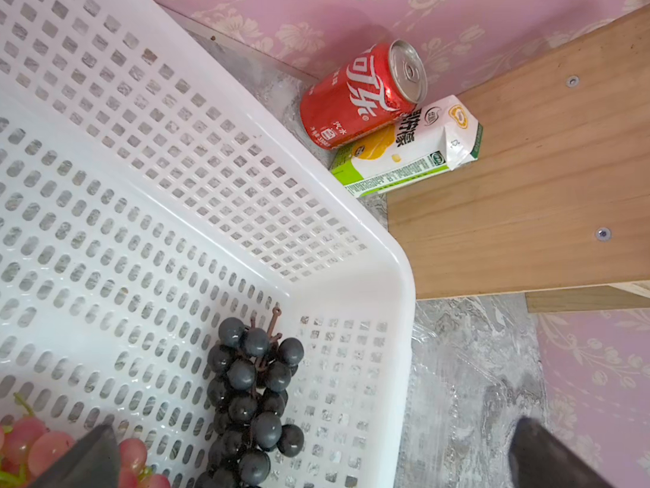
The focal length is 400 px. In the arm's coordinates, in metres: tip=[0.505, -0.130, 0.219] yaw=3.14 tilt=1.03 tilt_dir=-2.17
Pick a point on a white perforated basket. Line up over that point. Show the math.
White perforated basket: pixel (96, 141)
Spot straight below the gripper: (83, 391)
Gap right in the picture ≈ -0.018 m (measured in the arm's xy plane; from this camera angle, the point appears right of the landing spot)
Gap up in the picture ≈ 0.139 m
Picture right, in the arm's axes = (cos(yaw), sin(yaw)) = (cos(3.14), sin(3.14)) = (-1.000, 0.002)
Picture up, in the arm's axes = (-sin(yaw), cos(yaw)) = (-0.002, -1.000)
Move = gap right × picture right + gap up × picture up = -0.018 × (-1.000, 0.002) + 0.139 × (-0.002, -1.000) = (0.018, -0.139) m
Goal = tip + move = (0.505, -0.130) + (0.018, -0.139) = (0.523, -0.269) m
Distance to move = √(0.018² + (-0.139)²) = 0.140 m
Already lined up (within 0.02 m)? 0.140 ≥ 0.02, so no
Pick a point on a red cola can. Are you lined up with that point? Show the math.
Red cola can: pixel (360, 97)
Spot straight below the gripper: (83, 391)
Gap right in the picture ≈ 0.161 m
Gap up in the picture ≈ 0.217 m
Picture right, in the arm's axes = (cos(yaw), sin(yaw)) = (cos(3.14), sin(3.14)) = (-1.000, 0.002)
Picture up, in the arm's axes = (-sin(yaw), cos(yaw)) = (-0.002, -1.000)
Move = gap right × picture right + gap up × picture up = 0.161 × (-1.000, 0.002) + 0.217 × (-0.002, -1.000) = (-0.161, -0.217) m
Goal = tip + move = (0.505, -0.130) + (-0.161, -0.217) = (0.344, -0.347) m
Distance to move = √((-0.161)² + (-0.217)²) = 0.270 m
Lined up (within 0.02 m)? 0.270 ≥ 0.02, so no
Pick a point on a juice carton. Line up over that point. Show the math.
Juice carton: pixel (412, 149)
Spot straight below the gripper: (83, 391)
Gap right in the picture ≈ 0.209 m
Gap up in the picture ≈ 0.180 m
Picture right, in the arm's axes = (cos(yaw), sin(yaw)) = (cos(3.14), sin(3.14)) = (-1.000, 0.002)
Picture up, in the arm's axes = (-sin(yaw), cos(yaw)) = (-0.002, -1.000)
Move = gap right × picture right + gap up × picture up = 0.209 × (-1.000, 0.002) + 0.180 × (-0.002, -1.000) = (-0.209, -0.180) m
Goal = tip + move = (0.505, -0.130) + (-0.209, -0.180) = (0.296, -0.310) m
Distance to move = √((-0.209)² + (-0.180)²) = 0.276 m
Already lined up (within 0.02 m)? 0.276 ≥ 0.02, so no
